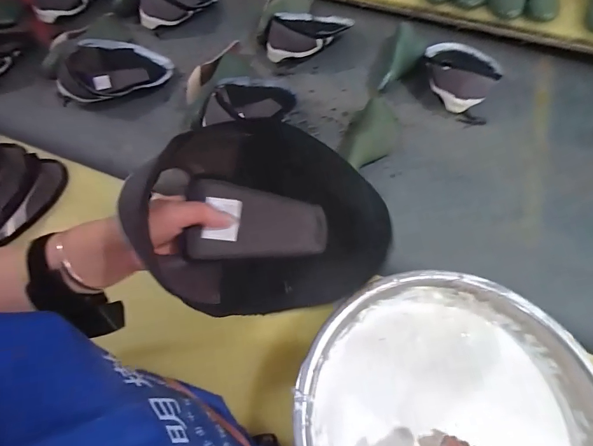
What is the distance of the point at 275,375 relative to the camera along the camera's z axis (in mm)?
500

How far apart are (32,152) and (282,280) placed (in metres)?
0.648

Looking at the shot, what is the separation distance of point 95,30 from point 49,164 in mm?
442

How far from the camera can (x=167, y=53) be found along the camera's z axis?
974mm

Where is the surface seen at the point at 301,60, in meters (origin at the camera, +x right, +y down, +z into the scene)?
(0.011, -0.388, 0.885)

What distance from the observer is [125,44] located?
2.915 ft

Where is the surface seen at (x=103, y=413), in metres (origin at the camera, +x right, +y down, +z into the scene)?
(-0.122, 0.120, 0.235)

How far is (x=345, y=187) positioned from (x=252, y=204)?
96 mm

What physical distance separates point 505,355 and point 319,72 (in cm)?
70.8

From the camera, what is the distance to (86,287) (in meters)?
0.364

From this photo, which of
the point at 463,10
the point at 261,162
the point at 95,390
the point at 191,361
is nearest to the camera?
the point at 95,390

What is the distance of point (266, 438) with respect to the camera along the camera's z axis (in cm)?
43.7

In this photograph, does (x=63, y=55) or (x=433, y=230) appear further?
(x=63, y=55)

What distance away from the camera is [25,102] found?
863mm

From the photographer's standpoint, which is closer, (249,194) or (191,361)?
(249,194)

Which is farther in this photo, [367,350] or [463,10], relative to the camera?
[463,10]

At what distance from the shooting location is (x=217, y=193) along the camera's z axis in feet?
1.161

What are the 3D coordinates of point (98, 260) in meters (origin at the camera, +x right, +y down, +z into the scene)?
(-0.192, 0.037, 0.360)

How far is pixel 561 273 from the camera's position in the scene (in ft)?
2.125

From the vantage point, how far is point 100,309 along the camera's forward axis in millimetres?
377

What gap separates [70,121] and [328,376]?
80.9cm

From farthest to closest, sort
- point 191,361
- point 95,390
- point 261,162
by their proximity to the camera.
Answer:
point 191,361, point 261,162, point 95,390

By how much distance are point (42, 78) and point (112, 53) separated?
0.171 metres
